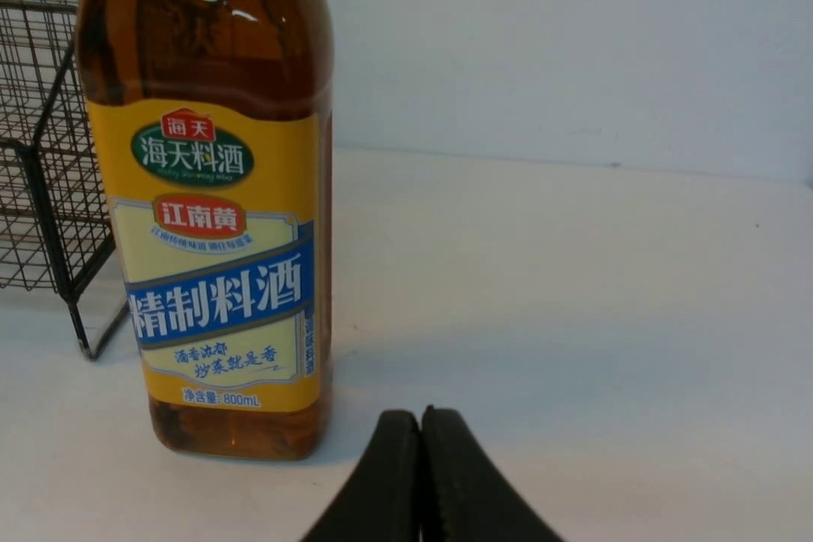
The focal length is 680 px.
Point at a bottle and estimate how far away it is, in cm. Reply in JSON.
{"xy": [205, 70], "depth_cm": 19.6}
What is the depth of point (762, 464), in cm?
32.6
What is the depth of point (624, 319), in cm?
41.2
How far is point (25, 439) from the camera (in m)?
0.313
